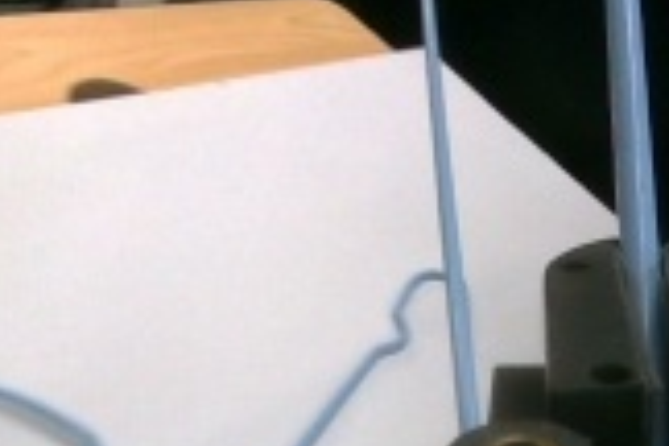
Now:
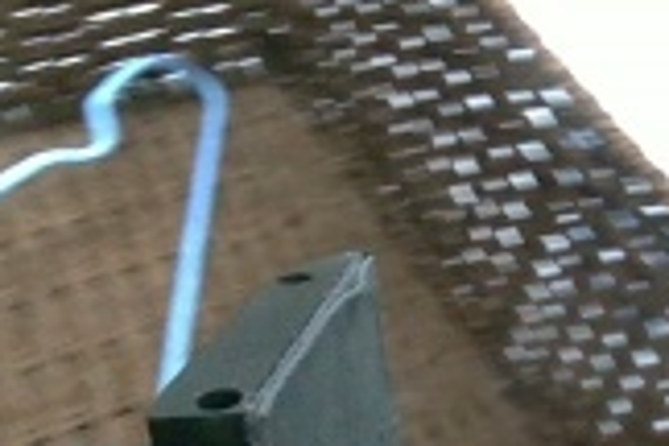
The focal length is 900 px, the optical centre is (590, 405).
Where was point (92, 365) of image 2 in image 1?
out of view
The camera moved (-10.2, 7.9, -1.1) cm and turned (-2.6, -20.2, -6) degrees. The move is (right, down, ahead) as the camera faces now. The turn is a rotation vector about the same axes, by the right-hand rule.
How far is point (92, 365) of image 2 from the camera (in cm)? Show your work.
In image 1: out of view, so can't triangulate
Depth ≈ 26.7 cm
